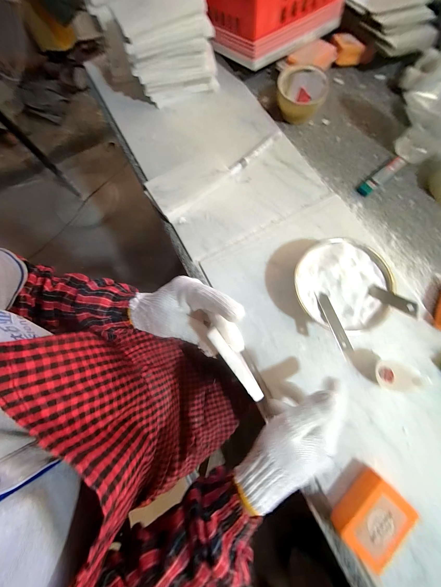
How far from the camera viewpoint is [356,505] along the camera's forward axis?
0.268m

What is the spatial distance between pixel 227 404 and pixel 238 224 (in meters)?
0.393

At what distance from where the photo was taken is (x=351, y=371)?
1.069 feet

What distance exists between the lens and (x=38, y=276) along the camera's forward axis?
0.862 feet

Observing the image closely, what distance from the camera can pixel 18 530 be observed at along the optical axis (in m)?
0.132

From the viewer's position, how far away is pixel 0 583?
0.118 metres

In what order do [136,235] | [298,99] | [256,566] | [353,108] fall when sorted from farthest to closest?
[136,235] → [256,566] → [353,108] → [298,99]

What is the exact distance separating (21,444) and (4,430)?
0.016 meters

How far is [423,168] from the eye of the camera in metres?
0.408

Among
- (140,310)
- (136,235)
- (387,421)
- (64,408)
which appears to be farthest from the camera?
(136,235)

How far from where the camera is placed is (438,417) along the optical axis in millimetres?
310

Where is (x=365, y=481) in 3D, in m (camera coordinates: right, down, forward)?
(0.202, 0.262, 0.278)

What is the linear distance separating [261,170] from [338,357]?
383mm

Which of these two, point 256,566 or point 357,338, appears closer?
point 357,338

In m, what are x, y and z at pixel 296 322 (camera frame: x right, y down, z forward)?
(0.131, 0.050, 0.344)

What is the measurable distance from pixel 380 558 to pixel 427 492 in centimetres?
11.6

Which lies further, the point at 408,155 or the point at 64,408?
the point at 408,155

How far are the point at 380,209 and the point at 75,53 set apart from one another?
2186 mm

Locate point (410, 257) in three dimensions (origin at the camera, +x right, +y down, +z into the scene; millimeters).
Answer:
(357, -68, 375)

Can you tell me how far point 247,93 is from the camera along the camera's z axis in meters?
0.468

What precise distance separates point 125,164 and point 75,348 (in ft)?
5.065

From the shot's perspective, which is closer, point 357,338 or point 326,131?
point 357,338

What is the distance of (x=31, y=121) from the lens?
1678 millimetres
